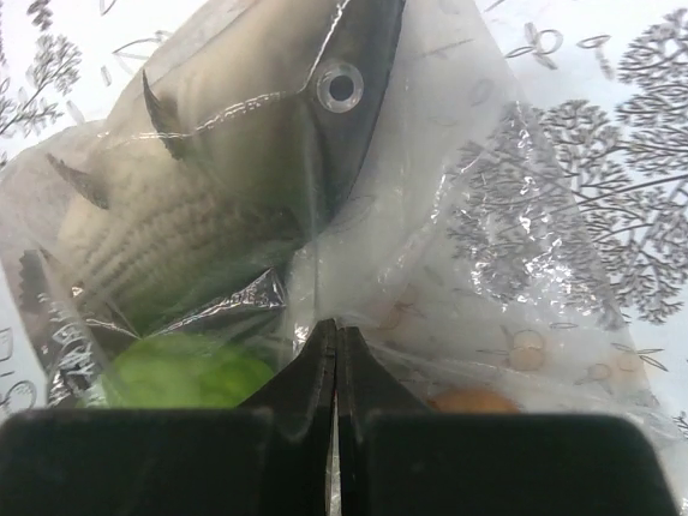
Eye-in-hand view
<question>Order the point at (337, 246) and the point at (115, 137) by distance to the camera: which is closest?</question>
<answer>the point at (115, 137)</answer>
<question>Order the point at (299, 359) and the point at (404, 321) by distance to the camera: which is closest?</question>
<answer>the point at (299, 359)</answer>
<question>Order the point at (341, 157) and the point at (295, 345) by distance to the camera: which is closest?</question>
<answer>the point at (341, 157)</answer>
